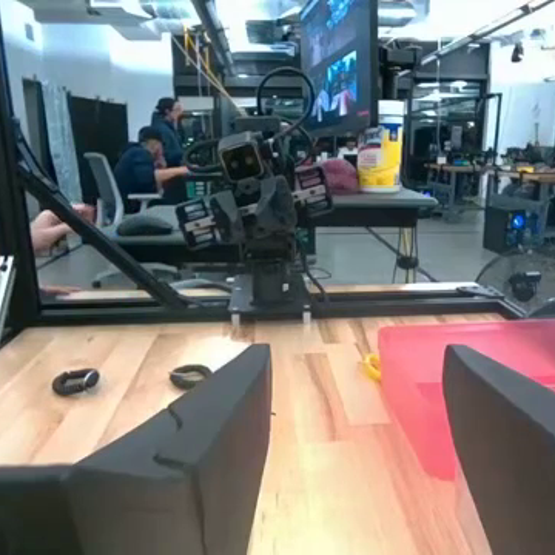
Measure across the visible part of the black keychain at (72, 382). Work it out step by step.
True size: about 5.0 cm
Edge pixels: (52, 386), (99, 378)
Size in the image = sqrt((99 - 52)^2 + (386 - 378)^2) = 48 px
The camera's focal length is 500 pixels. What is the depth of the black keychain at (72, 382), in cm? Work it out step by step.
Depth = focal length * true size / size in the image = 500 * 5.0 / 48 = 52.1 cm
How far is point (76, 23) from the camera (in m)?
4.770
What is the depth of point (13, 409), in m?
0.503
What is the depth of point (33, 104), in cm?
470.8
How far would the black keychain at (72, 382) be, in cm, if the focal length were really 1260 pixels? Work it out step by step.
Depth = focal length * true size / size in the image = 1260 * 5.0 / 48 = 131.2 cm
